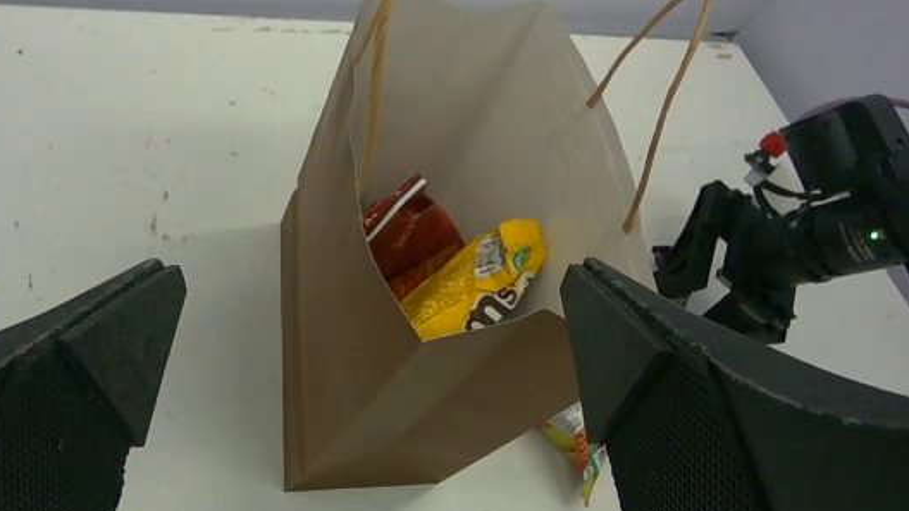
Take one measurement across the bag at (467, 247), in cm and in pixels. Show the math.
True size ≈ 32.1 cm
Opposite edges: (404, 485), (533, 4)
Size in the image = √((533 - 404)² + (485 - 4)²) = 498 px
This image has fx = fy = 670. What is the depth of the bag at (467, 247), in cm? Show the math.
Distance from the camera = focal length · true size / size in the image = 670 · 32.1 / 498 = 43.2 cm
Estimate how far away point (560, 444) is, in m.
0.52
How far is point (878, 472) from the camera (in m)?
0.06
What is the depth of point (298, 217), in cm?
46.4
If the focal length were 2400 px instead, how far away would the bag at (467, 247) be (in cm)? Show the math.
Distance from the camera = focal length · true size / size in the image = 2400 · 32.1 / 498 = 154.7 cm
